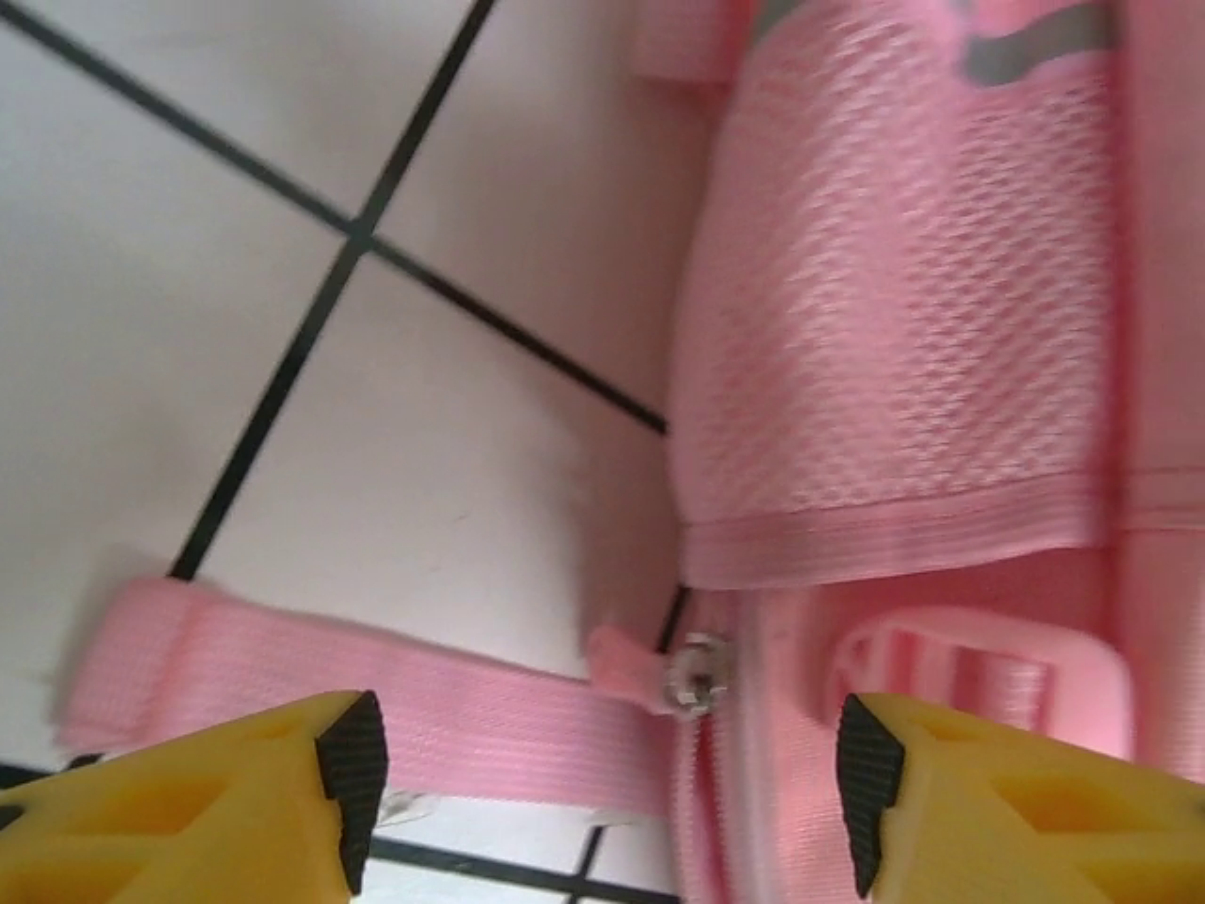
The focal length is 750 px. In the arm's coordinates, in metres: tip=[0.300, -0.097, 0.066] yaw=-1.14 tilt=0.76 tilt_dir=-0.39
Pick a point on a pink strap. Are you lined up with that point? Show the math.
Pink strap: at (185, 658)
Where the gripper would land if lowered vertically: (433, 641)
Error right in the image ≈ -0.042 m
Error up in the image ≈ 0.002 m
Image right, in the arm's axes = (cos(yaw), sin(yaw)) = (cos(-1.14), sin(-1.14)) = (0.418, -0.909)
Image up, in the arm's axes = (-sin(yaw), cos(yaw)) = (0.909, 0.418)
Move = error right * image right + error up * image up = -0.042 * (0.418, -0.909) + 0.002 * (0.909, 0.418) = (-0.016, 0.039) m
New position = tip + move = (0.300, -0.097) + (-0.016, 0.039) = (0.284, -0.058) m
Length of the move = sqrt((-0.016)^2 + 0.039^2) = 0.042 m
Lined up (within 0.02 m)? 0.042 >= 0.02, so no
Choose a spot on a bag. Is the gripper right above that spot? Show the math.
Bag: at (961, 187)
Where the gripper would land if lowered vertically: (433, 641)
Error right in the image ≈ 0.071 m
Error up in the image ≈ 0.083 m
Image right, in the arm's axes = (cos(yaw), sin(yaw)) = (cos(-1.14), sin(-1.14)) = (0.418, -0.909)
Image up, in the arm's axes = (-sin(yaw), cos(yaw)) = (0.909, 0.418)
Move = error right * image right + error up * image up = 0.071 * (0.418, -0.909) + 0.083 * (0.909, 0.418) = (0.105, -0.030) m
New position = tip + move = (0.300, -0.097) + (0.105, -0.030) = (0.405, -0.127) m
Length of the move = sqrt(0.105^2 + (-0.030)^2) = 0.109 m
Lined up (within 0.02 m)? 0.109 >= 0.02, so no
